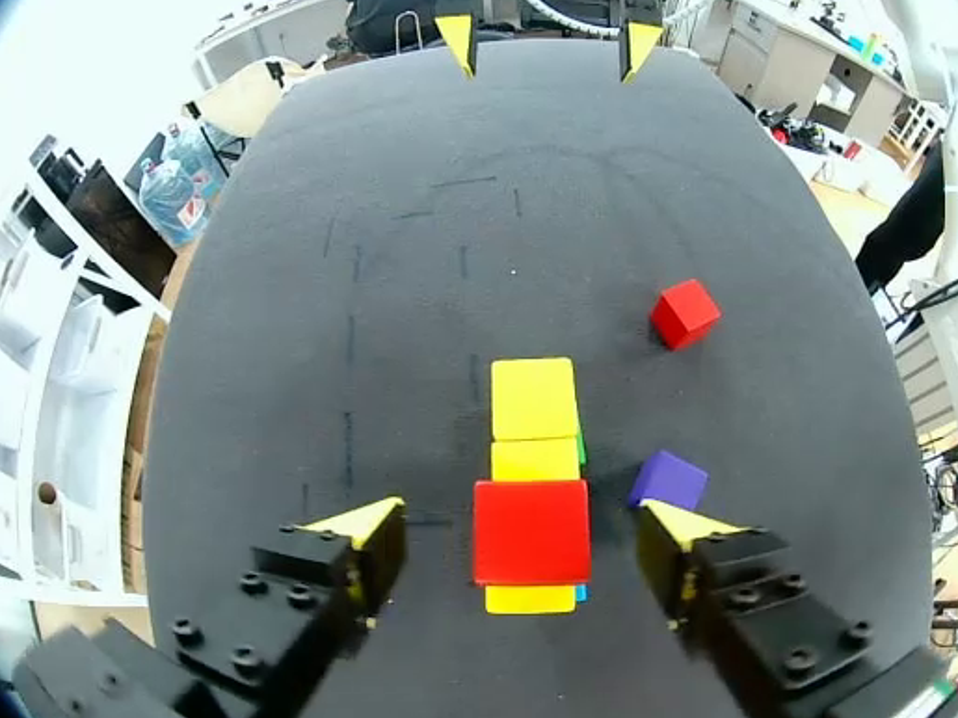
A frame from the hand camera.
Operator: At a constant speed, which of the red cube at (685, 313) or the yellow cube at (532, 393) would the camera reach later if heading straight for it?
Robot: The red cube.
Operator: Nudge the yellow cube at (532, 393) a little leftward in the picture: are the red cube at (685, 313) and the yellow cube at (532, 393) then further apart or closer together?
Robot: Further apart.
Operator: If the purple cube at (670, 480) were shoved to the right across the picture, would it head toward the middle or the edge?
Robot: The edge.
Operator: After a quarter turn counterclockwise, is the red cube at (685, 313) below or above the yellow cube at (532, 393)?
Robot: Above.
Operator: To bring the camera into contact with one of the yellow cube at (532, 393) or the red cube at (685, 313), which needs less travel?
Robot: The yellow cube.
